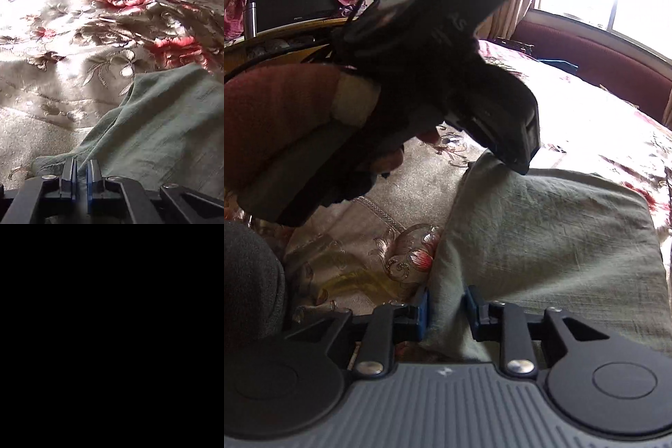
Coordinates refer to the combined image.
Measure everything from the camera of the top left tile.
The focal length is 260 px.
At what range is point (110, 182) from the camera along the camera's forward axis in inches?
4.26

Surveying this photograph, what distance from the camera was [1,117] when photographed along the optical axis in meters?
0.198

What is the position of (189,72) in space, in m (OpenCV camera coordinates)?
(0.073, -0.036, 0.233)

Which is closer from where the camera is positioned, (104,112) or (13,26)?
(104,112)

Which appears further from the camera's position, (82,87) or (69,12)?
(69,12)

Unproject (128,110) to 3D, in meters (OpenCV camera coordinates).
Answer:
(0.012, -0.001, 0.193)

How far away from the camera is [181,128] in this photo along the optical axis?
18.4 centimetres

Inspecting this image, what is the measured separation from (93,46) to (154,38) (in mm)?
87

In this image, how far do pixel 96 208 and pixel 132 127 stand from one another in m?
0.090

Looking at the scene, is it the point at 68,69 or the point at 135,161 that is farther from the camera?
the point at 68,69

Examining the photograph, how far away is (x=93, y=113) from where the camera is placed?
22.7 cm

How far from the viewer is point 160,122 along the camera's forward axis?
0.189 meters

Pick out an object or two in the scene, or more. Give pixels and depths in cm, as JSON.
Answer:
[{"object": "grey-green pants", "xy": [184, 135], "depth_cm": 18.0}]

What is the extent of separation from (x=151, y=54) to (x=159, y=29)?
0.247 feet

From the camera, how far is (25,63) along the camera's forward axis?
259mm

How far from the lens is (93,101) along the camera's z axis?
238mm

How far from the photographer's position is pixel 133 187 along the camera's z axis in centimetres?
9.9

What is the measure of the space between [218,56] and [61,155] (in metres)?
0.272
